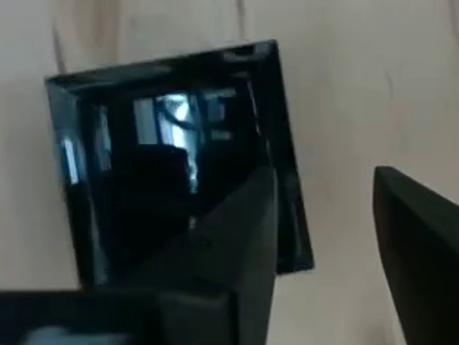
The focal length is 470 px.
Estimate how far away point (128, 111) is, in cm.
12.6
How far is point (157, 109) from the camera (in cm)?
12.7
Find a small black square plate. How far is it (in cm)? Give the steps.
Pixel: (172, 124)
Edges: (66, 192), (294, 154)
Span in pixels = √((294 − 66)² + (192 − 154)²) = 231 px
True span ≈ 6.2 cm
Depth = focal length × true span / span in pixels = 470 × 6.2 / 231 = 12.6 cm
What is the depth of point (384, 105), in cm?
14.5
